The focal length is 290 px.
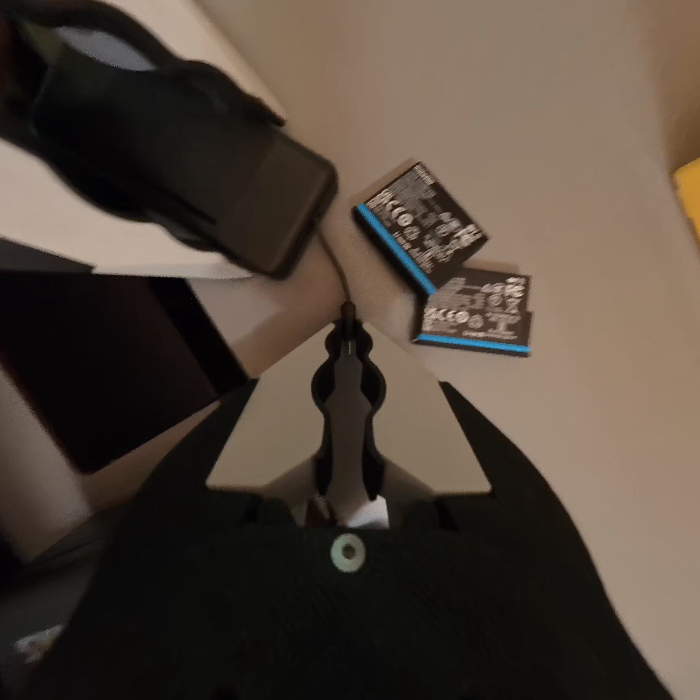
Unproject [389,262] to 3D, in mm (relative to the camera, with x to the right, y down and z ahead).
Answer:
(20, -44, 146)

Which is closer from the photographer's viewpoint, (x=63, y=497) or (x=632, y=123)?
(x=632, y=123)

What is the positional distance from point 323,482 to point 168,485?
35 mm

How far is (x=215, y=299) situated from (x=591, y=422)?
212 millimetres

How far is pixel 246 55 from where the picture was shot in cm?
14.4

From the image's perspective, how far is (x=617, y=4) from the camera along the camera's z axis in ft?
0.45

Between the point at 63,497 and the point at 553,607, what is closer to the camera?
the point at 553,607

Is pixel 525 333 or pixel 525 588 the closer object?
pixel 525 588

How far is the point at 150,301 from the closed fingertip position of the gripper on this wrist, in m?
0.11

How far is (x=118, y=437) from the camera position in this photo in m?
0.17

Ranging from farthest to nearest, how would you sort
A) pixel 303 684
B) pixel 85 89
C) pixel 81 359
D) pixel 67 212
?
pixel 81 359
pixel 85 89
pixel 67 212
pixel 303 684

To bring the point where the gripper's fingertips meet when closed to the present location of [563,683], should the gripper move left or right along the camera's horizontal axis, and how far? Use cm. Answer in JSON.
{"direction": "right", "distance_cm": 2.7}

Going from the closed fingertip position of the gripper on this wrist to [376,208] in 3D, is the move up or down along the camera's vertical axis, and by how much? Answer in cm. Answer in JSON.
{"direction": "up", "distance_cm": 5.2}

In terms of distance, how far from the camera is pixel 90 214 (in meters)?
0.09

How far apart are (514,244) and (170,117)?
0.558ft

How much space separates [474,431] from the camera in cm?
7.8

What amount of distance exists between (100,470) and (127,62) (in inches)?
7.82

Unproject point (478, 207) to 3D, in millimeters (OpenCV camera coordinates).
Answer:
(65, -72, 149)

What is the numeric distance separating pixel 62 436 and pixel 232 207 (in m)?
0.16

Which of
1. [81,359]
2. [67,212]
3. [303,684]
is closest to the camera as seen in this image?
[303,684]

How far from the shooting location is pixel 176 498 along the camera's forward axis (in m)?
0.06

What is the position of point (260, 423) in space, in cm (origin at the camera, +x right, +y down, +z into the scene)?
(-2.4, 2.0, 7.9)

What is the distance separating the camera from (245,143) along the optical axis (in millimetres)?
128

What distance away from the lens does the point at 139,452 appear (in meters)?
0.17

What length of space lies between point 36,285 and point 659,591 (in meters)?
0.39

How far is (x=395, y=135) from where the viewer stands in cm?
14.7

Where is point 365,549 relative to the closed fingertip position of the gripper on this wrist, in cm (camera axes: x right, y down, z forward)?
(0.3, 4.9, -10.2)
